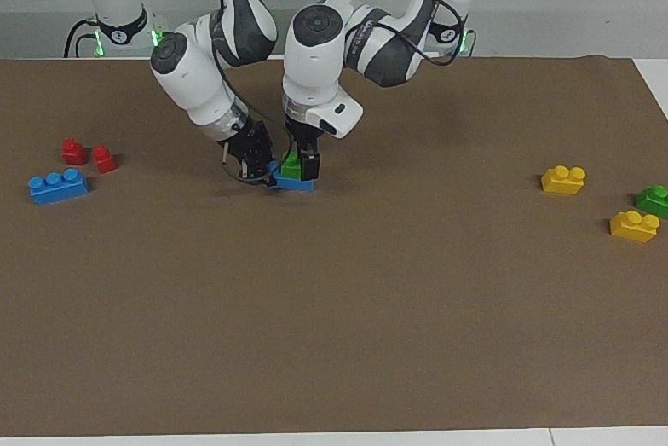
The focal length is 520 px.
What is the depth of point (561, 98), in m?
1.179
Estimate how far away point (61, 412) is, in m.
0.792
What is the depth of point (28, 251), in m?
0.944
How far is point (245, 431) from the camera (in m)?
0.778
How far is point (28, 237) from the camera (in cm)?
96.2
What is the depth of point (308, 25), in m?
0.716
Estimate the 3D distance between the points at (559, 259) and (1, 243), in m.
1.016
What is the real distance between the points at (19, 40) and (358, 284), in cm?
167.5
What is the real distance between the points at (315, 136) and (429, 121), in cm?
36.6
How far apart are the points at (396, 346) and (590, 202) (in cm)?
49.8
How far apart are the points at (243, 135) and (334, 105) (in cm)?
17.2
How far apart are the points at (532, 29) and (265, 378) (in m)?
1.784
